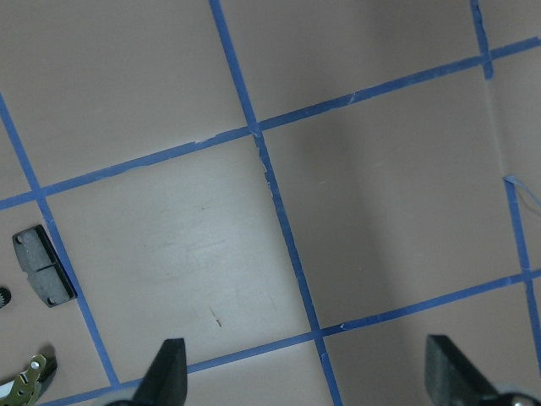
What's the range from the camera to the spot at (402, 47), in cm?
approximately 39.0cm
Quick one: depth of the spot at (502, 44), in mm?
approximately 389mm
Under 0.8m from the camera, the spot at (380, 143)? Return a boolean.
true
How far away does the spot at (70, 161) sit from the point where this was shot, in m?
approximately 0.409m
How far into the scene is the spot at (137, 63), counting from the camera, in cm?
approximately 39.2cm
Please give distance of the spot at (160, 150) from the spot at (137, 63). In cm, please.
approximately 8.9cm
